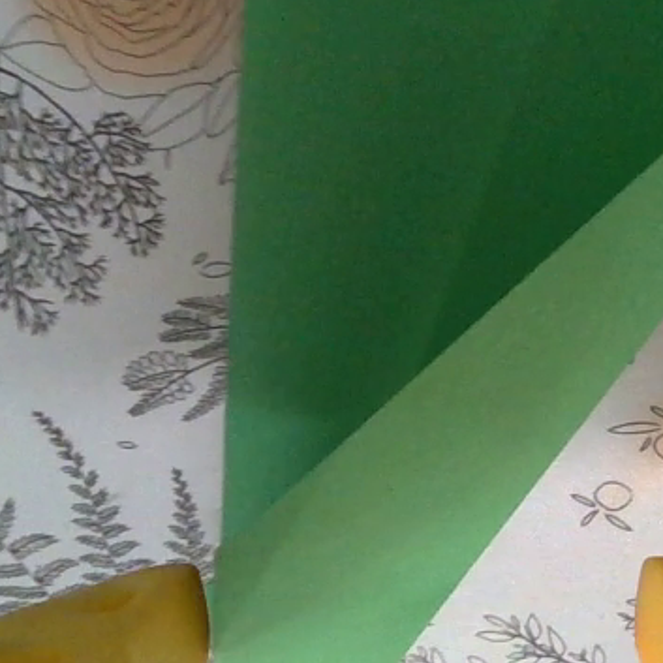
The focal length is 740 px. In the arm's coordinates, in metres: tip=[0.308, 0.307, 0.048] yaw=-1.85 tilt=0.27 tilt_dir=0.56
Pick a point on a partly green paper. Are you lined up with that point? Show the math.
Partly green paper: at (508, 138)
Where the gripper would land: (441, 543)
Offset right in the image ≈ 0.007 m
Offset up in the image ≈ 0.056 m
Image right, in the arm's axes = (cos(yaw), sin(yaw)) = (cos(-1.85), sin(-1.85)) = (-0.276, -0.961)
Image up, in the arm's axes = (-sin(yaw), cos(yaw)) = (0.961, -0.276)
Move = offset right × image right + offset up × image up = 0.007 × (-0.276, -0.961) + 0.056 × (0.961, -0.276) = (0.052, -0.022) m
Goal = tip + move = (0.308, 0.307) + (0.052, -0.022) = (0.360, 0.285) m
Distance to move = √(0.052² + (-0.022)²) = 0.056 m
Lined up (within 0.02 m)? 0.056 ≥ 0.02, so no
